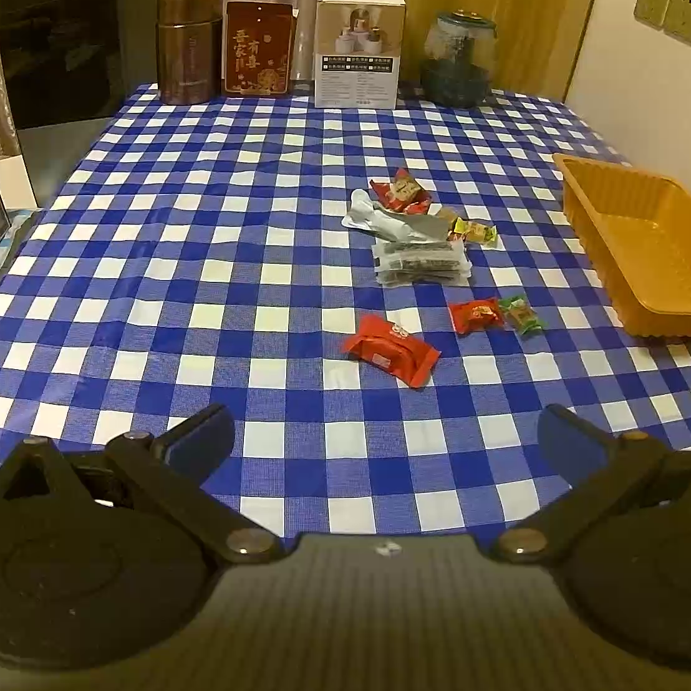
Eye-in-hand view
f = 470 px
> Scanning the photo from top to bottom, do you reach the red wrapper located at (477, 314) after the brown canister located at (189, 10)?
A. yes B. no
A
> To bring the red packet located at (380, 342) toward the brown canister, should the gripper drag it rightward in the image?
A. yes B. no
B
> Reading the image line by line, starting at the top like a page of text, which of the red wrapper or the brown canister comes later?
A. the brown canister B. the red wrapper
B
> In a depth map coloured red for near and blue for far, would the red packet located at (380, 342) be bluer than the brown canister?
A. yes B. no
B
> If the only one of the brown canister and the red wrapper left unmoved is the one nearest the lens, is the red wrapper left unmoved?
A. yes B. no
A
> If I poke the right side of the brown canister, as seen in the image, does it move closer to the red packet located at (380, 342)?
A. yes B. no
B
